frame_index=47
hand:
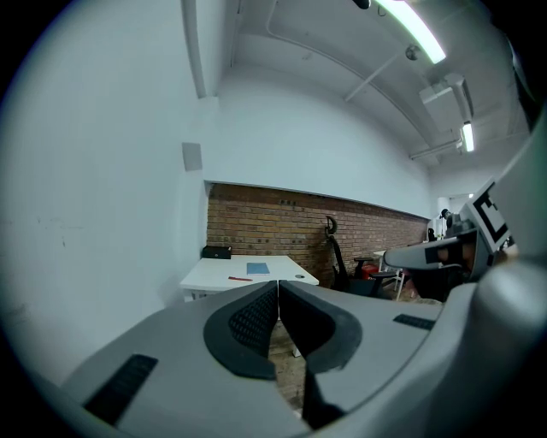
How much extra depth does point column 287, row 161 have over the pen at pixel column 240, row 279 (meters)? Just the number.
0.479
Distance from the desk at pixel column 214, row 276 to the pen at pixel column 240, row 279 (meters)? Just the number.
0.153
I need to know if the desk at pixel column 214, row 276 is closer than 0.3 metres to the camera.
Nope
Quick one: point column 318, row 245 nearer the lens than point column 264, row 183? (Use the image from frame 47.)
Nope
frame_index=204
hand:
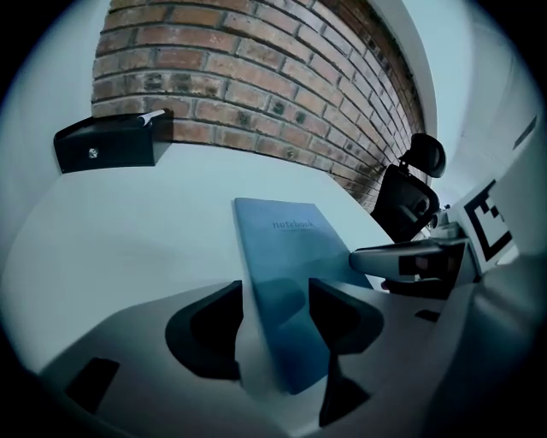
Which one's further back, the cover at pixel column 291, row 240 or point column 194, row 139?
point column 194, row 139
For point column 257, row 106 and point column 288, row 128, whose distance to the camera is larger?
point column 288, row 128
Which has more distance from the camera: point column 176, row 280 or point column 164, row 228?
point column 164, row 228
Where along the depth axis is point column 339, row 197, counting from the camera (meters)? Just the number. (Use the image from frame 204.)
0.362
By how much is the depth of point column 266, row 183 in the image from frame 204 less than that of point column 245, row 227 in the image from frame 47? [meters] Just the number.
0.968
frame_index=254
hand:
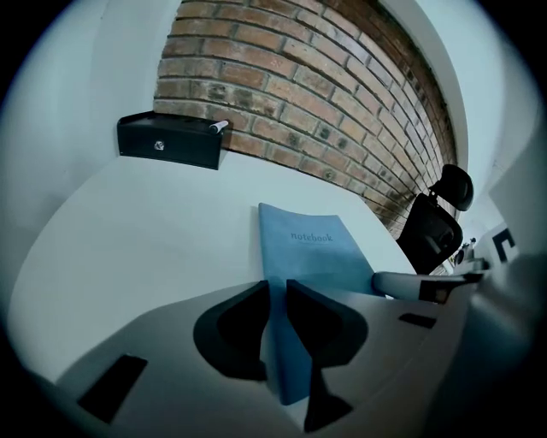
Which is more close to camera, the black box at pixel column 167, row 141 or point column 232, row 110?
black box at pixel column 167, row 141
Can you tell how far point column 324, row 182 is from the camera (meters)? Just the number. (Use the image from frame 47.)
1.285
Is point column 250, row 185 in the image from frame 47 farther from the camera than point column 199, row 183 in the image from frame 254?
Yep
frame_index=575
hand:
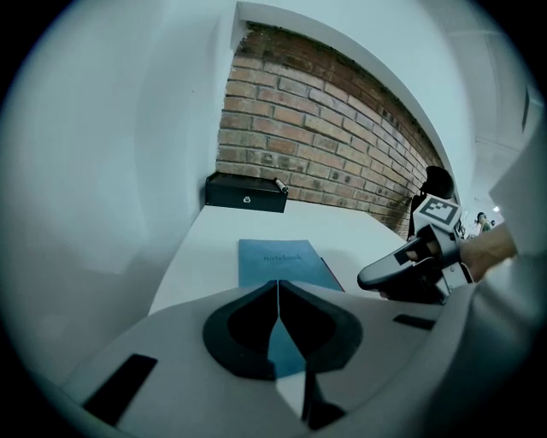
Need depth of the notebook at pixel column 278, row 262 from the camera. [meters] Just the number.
0.209
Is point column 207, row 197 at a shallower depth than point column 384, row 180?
Yep
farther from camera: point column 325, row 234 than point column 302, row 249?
Yep
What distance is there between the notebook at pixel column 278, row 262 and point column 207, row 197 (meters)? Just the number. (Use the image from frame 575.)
0.272
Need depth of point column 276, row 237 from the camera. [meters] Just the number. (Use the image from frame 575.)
0.288
